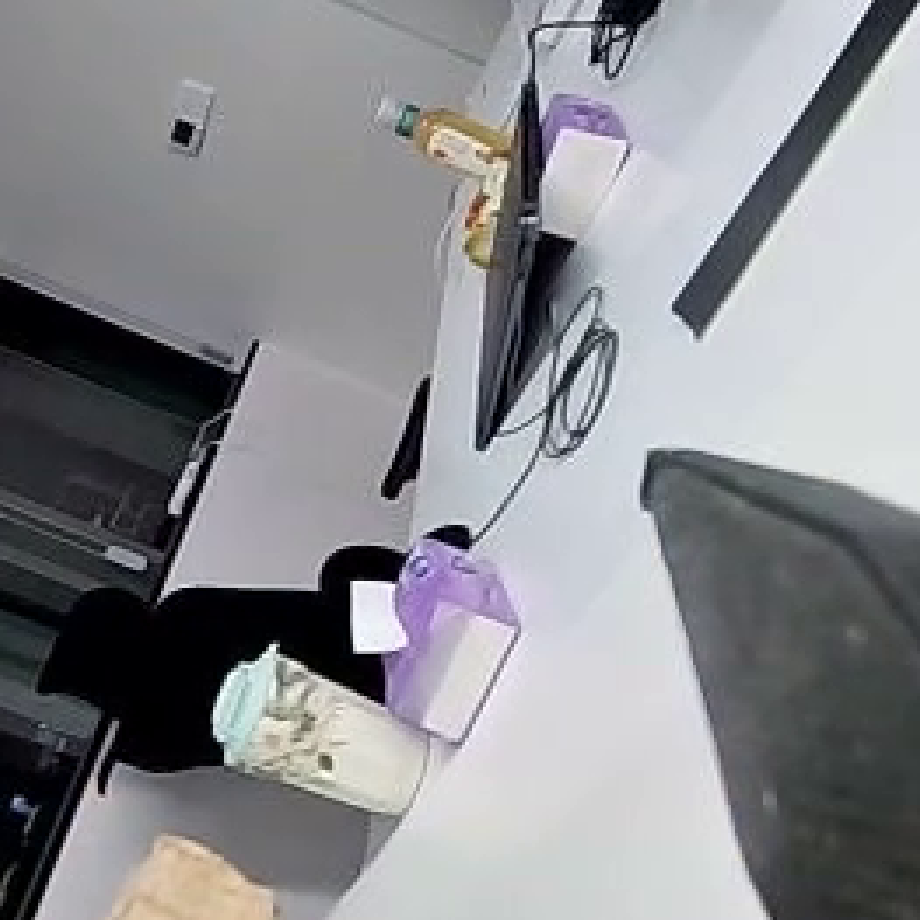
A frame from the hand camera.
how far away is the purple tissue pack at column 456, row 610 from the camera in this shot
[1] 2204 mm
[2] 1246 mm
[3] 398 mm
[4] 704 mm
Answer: 4
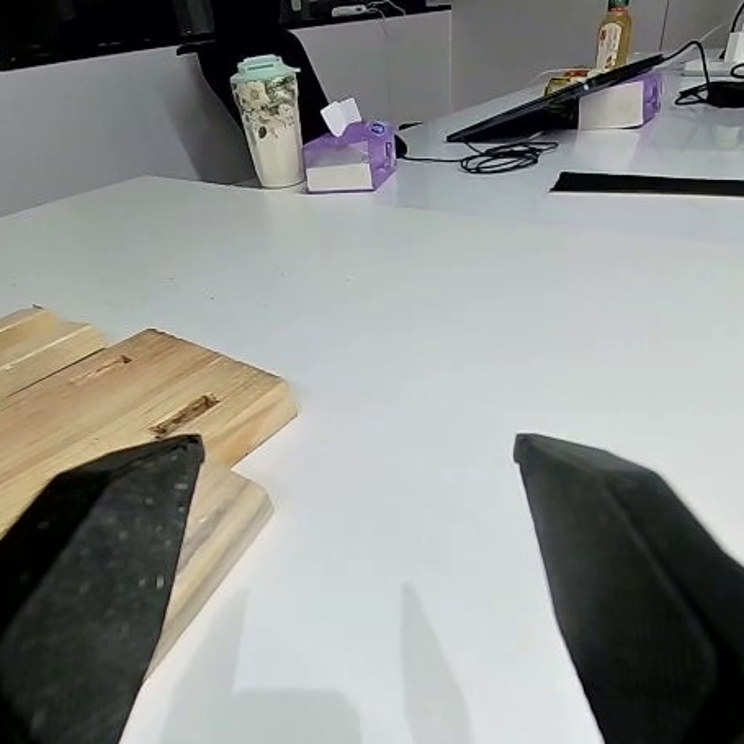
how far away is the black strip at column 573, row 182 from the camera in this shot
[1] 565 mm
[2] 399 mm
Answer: 1
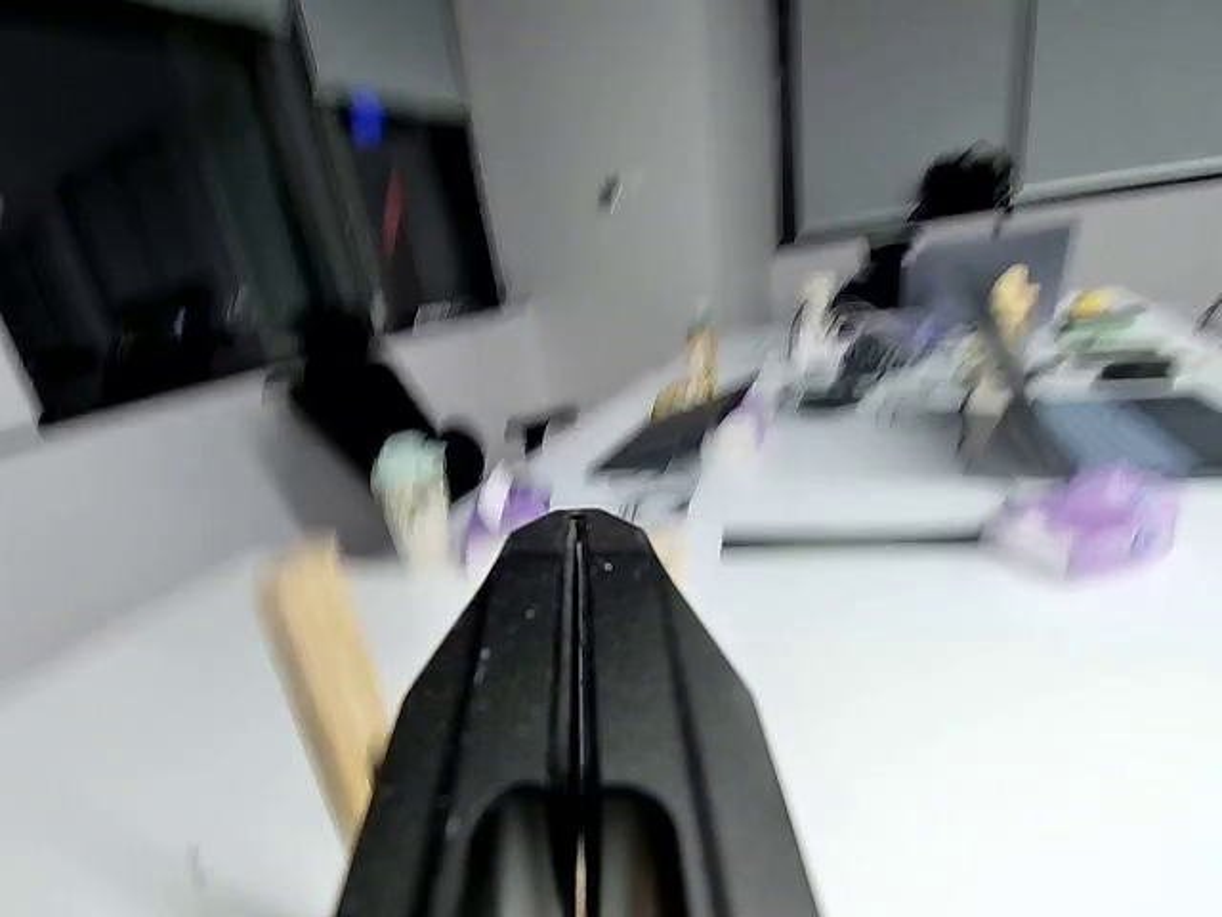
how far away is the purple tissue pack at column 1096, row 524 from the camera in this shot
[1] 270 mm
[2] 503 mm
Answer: 2
